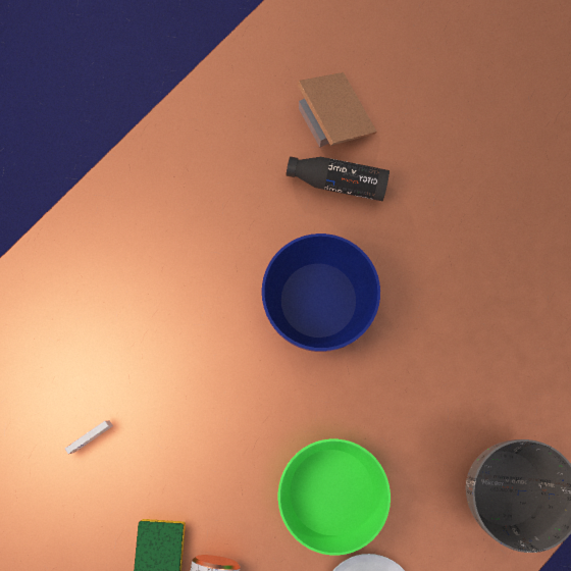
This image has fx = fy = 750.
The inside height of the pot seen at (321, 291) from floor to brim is 8cm.
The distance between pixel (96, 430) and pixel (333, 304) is 39cm.
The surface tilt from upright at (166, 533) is 90°.
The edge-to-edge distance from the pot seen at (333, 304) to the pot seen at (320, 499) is 12cm.
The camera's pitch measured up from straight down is 10°.
